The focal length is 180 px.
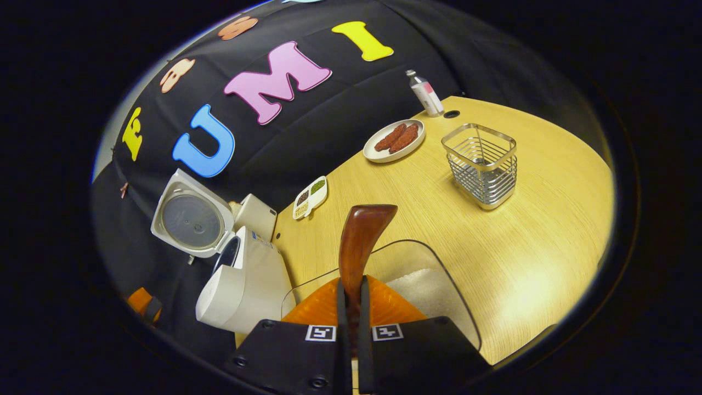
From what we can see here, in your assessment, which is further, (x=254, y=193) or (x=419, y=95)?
(x=254, y=193)

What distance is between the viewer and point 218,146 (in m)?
0.545

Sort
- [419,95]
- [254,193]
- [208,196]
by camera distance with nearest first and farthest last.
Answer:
[208,196] < [419,95] < [254,193]

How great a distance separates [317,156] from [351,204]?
0.371 metres

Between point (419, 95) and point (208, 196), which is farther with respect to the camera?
point (419, 95)

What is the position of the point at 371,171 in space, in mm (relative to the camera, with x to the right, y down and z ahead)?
(51, -95, 472)

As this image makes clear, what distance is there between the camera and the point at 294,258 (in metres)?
0.424

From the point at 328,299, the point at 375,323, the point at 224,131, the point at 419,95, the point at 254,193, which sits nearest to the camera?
the point at 375,323

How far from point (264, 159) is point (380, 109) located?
0.529m

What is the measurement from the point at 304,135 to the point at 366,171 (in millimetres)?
333

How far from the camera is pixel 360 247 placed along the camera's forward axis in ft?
0.336

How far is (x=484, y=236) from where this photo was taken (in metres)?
0.180

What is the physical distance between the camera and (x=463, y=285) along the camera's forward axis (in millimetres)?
157

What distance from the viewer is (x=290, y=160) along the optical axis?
67.4cm

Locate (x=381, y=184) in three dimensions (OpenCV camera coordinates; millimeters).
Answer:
(69, -46, 402)

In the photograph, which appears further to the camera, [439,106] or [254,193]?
[254,193]

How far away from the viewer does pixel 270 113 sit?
21.19 inches

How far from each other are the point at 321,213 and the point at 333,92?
1.670ft

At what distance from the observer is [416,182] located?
13.25 inches

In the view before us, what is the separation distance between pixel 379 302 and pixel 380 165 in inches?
16.39

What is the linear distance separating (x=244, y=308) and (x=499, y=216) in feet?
1.319

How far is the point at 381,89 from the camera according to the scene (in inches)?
21.95

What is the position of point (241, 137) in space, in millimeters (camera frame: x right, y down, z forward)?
(-450, -295, 563)
